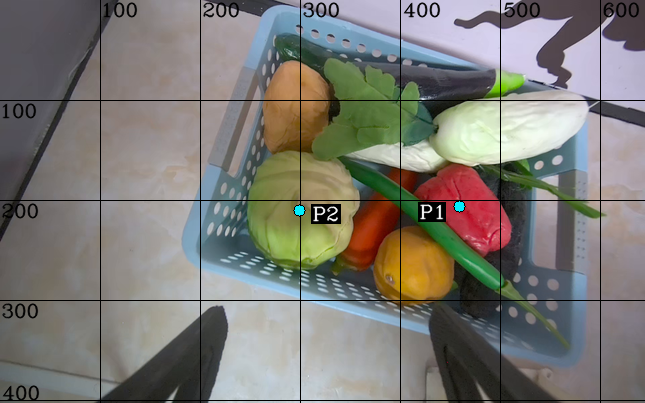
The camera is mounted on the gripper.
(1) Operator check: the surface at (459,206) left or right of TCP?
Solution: Right.
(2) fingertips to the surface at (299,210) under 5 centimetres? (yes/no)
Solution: No.
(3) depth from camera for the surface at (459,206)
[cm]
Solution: Approx. 18.5 centimetres.
